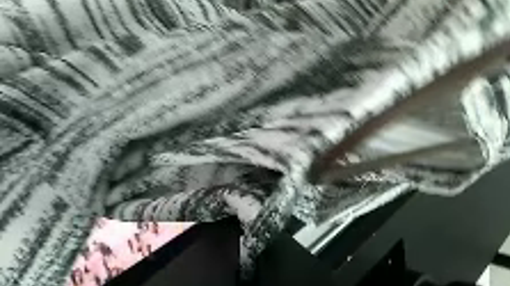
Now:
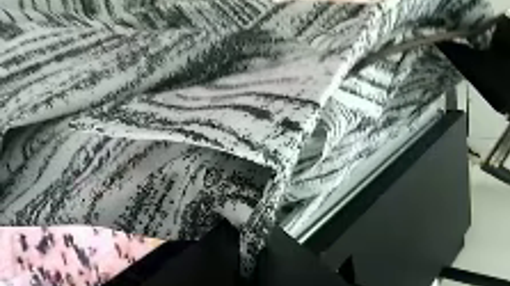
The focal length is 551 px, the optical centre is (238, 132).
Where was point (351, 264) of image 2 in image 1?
[402, 248]
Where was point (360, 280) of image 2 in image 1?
[411, 265]
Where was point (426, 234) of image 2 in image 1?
[480, 218]
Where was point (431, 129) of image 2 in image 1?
hidden
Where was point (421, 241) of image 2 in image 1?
[475, 225]
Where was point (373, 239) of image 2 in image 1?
[426, 222]
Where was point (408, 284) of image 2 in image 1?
[460, 271]
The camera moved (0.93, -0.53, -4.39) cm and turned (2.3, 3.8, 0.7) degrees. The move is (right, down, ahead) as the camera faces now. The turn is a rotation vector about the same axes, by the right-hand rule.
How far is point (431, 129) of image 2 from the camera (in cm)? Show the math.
Same point in image 1: hidden, so can't triangulate
Estimated depth ≈ 98.5 cm
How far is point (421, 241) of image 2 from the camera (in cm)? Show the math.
Same point in image 1: (475, 225)
Lens distortion: small
With the camera's turn undone = (475, 225) rotated by (-2.3, -3.8, -0.7) degrees = (436, 243)
Disparity in x = 436 − 421 = 15 px
Pixels from centre = 436 − 238 = 198 px
Depth = (focal length × move right − pixels from centre × move ahead) / disparity = (551 × 0.93 − 198 × (-4.39)) / 15 = (512.43 − (-869.22)) / 15 = 1381.65 / 15 = 92.1 cm
